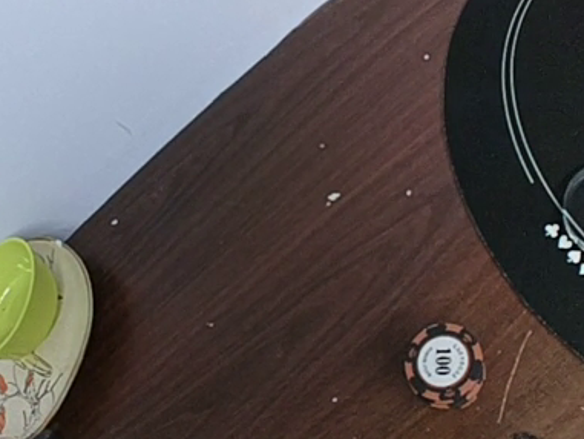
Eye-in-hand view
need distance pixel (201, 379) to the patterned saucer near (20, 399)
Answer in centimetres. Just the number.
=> 19.2
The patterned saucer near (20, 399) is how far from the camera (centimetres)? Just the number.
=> 39.9
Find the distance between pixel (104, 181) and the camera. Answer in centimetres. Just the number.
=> 48.2
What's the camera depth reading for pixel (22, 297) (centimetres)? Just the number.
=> 43.4
